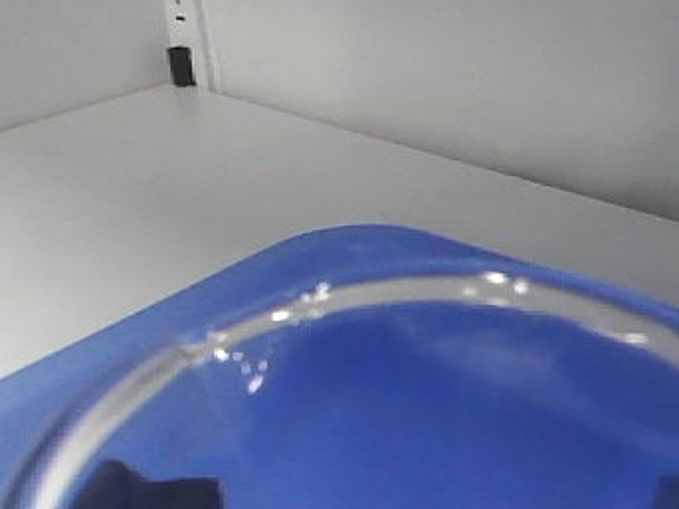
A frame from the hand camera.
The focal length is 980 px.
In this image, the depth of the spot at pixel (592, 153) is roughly 41.0 cm.
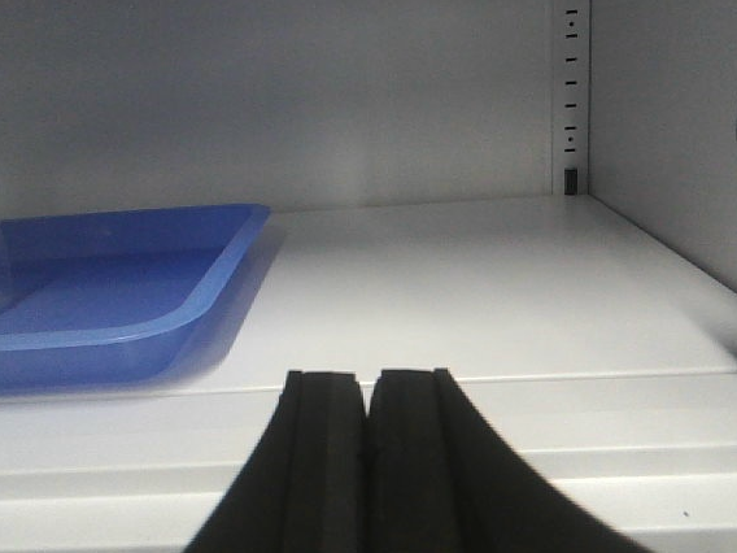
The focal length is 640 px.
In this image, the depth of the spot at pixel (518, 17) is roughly 56.2 cm.
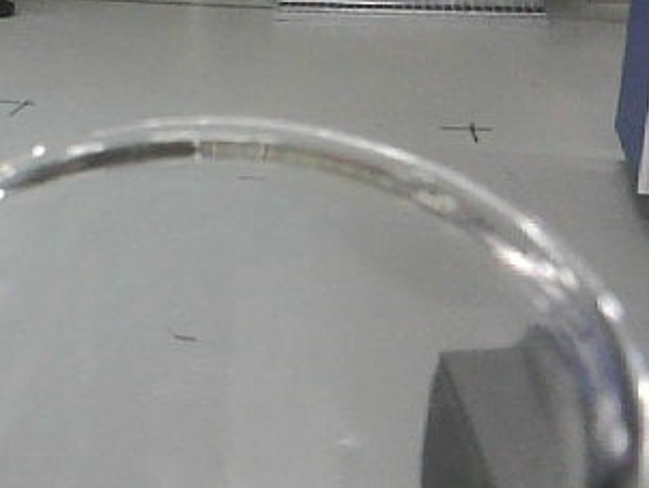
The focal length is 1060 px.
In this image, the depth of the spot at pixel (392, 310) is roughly 11.1 cm.
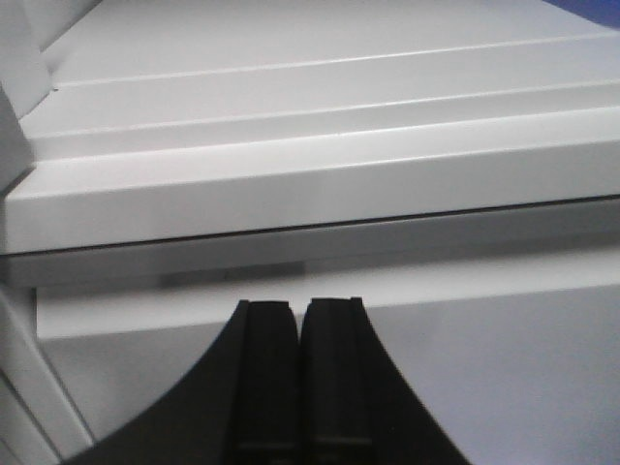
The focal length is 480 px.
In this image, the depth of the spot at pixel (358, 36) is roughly 26.4 cm.
